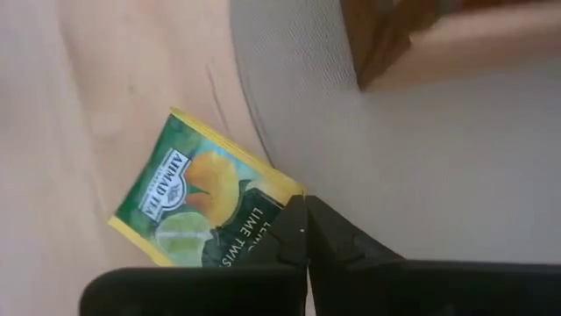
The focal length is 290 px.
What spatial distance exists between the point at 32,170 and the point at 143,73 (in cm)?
6.9

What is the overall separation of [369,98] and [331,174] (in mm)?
44

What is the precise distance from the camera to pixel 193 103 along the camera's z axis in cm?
14.0

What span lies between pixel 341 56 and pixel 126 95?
10.9 cm

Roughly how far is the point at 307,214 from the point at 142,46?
118 mm

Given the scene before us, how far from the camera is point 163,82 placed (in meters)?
0.140

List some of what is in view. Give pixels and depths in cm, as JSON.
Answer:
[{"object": "green-and-yellow sachet", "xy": [206, 211], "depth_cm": 12.3}]

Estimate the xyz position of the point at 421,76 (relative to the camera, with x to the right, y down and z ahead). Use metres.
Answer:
(0.073, -0.042, 0.143)

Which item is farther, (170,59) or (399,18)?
(170,59)

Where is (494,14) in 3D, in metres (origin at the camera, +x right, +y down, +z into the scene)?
(0.078, -0.052, 0.101)

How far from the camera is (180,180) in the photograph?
4.90 inches

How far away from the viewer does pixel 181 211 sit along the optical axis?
0.403 feet

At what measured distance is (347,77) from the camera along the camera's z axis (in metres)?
0.147

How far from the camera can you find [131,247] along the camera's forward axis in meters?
0.133

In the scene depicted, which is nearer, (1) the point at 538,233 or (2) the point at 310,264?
(2) the point at 310,264

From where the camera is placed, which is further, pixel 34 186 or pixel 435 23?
pixel 34 186

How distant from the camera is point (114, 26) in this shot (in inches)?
5.50

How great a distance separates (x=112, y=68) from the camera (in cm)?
13.8
